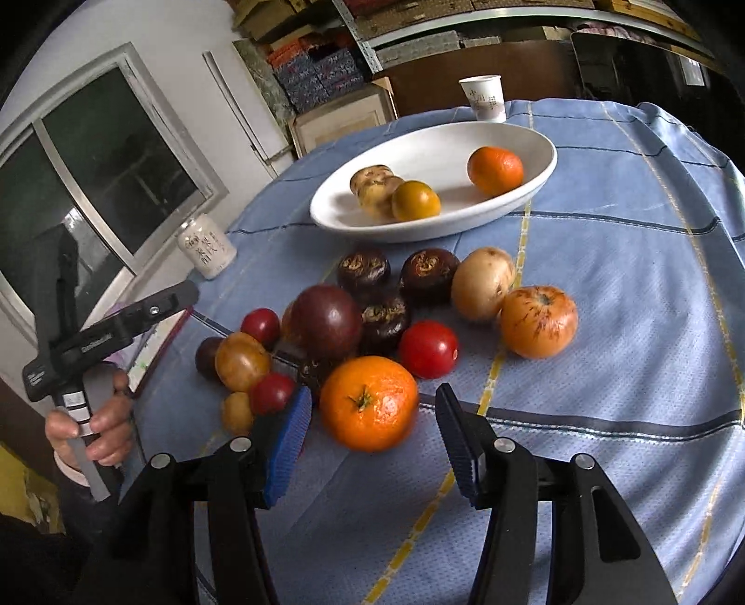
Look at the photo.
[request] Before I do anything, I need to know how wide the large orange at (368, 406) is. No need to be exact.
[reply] That'd be about 4 cm.
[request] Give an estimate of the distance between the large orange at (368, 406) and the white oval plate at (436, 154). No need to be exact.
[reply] Around 33 cm.
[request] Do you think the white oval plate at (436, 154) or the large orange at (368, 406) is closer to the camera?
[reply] I'd say the large orange.
